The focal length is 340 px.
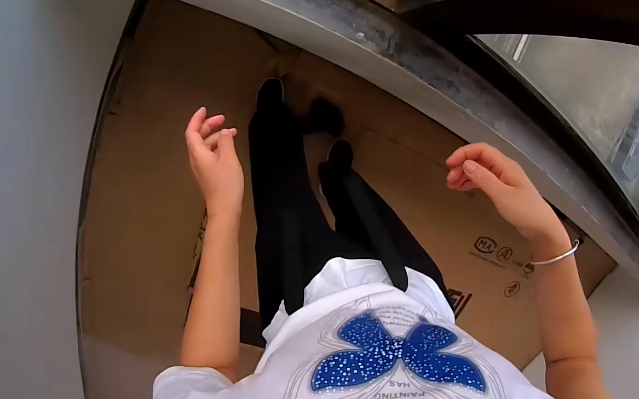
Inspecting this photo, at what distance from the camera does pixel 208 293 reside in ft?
1.206

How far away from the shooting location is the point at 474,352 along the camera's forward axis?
0.864ft

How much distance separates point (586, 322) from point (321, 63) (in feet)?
3.592

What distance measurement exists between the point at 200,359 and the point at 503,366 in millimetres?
314

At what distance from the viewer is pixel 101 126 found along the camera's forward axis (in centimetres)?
112.3

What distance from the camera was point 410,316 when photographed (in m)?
0.351

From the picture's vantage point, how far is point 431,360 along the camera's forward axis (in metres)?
0.253

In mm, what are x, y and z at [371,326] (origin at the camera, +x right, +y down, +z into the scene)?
(52, 128, 322)

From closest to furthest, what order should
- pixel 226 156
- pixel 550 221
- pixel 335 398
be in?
pixel 335 398, pixel 550 221, pixel 226 156

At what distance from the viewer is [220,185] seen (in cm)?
38.2

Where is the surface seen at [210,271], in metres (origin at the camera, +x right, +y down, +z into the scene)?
(-0.128, 0.083, 0.376)

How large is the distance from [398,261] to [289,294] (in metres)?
0.164

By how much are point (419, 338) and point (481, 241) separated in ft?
4.793

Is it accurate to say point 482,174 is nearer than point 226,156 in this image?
Yes

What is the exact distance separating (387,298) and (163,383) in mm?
277

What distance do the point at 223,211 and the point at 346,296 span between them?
183 mm

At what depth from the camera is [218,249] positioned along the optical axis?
37.9 centimetres

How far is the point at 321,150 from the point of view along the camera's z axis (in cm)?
128.8

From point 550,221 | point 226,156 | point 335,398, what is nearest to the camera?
point 335,398

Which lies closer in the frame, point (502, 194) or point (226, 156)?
point (502, 194)

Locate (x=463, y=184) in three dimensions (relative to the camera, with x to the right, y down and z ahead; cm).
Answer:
(17.9, -2.1, 39.5)

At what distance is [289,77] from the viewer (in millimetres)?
1158
